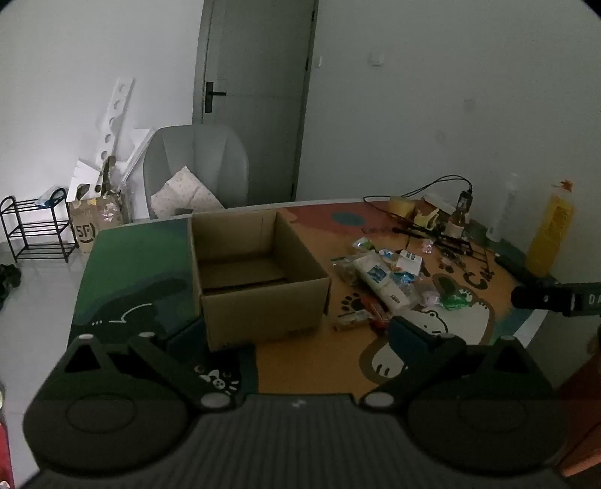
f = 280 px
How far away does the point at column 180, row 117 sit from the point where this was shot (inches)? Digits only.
66.4
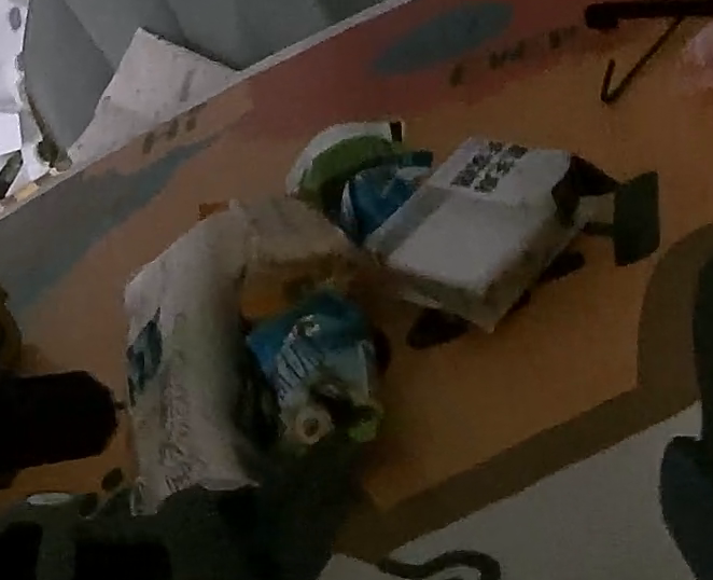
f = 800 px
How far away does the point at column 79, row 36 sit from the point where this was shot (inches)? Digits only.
44.3
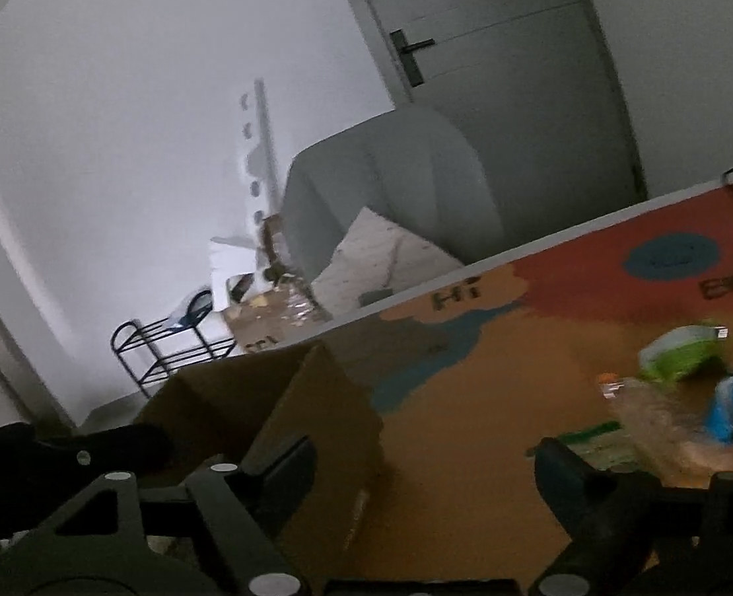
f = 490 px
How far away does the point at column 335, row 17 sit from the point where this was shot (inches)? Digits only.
65.4
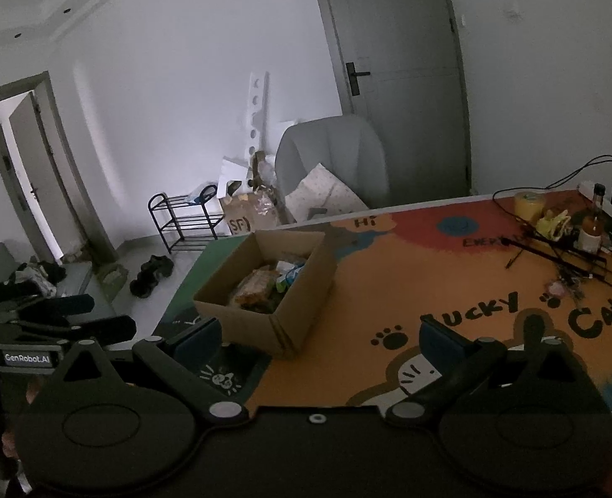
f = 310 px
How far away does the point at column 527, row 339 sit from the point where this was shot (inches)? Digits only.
13.7
